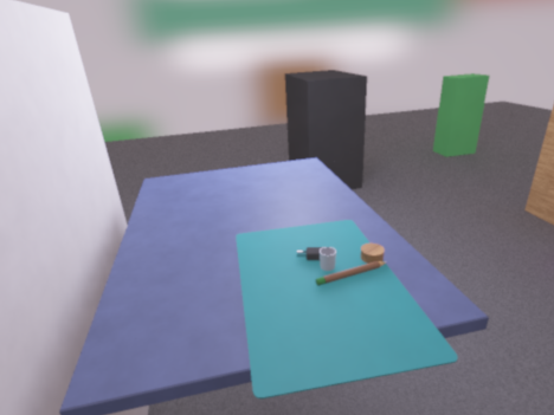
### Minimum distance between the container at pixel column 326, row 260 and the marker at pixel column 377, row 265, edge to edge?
2.2 centimetres.

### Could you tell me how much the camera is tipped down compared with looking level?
25°.

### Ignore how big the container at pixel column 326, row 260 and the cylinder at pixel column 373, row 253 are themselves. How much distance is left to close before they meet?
5.5 centimetres.

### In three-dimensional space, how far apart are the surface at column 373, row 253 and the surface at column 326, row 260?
9.4 centimetres.

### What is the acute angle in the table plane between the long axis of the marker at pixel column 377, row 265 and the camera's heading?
71°.

